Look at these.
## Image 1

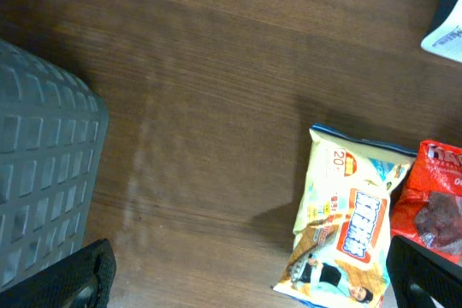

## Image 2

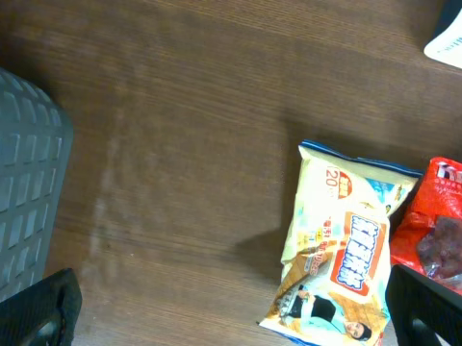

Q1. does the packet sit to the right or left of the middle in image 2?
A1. right

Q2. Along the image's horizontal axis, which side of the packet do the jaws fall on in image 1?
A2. left

